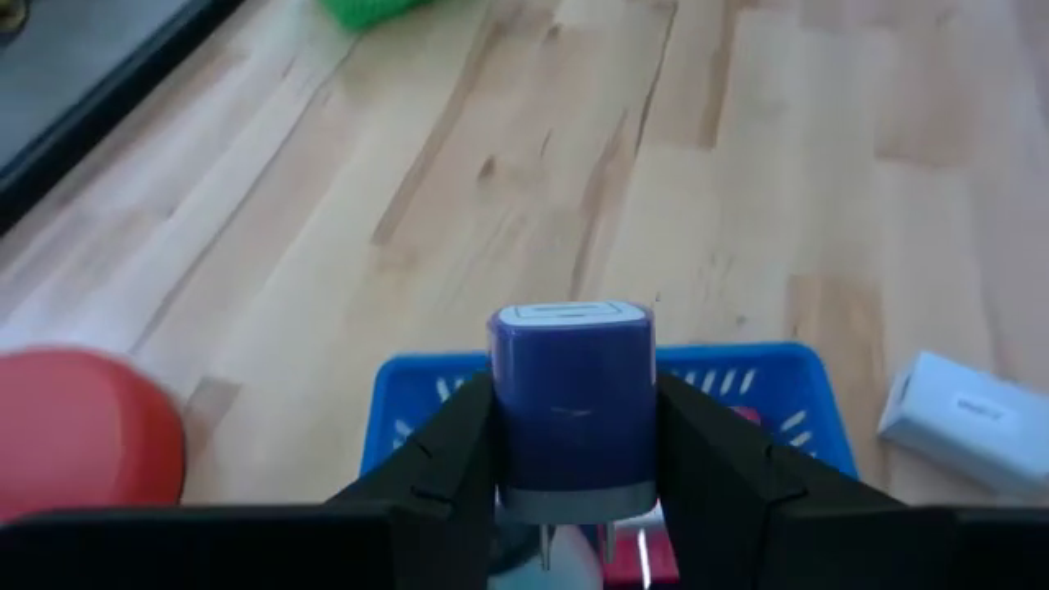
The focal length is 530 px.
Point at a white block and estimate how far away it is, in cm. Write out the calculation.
Pixel: (962, 417)
Edge pixels: (958, 469), (994, 377)
Span in pixels = √((994 - 958)² + (469 - 377)²) = 99 px
Physical span ≈ 3.8 cm
Distance = focal length × physical span / span in pixels = 530 × 3.8 / 99 = 20.3 cm
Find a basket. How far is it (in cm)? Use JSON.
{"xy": [766, 377], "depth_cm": 18.1}
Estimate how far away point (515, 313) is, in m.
0.093
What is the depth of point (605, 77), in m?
0.353
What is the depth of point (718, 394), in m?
0.184
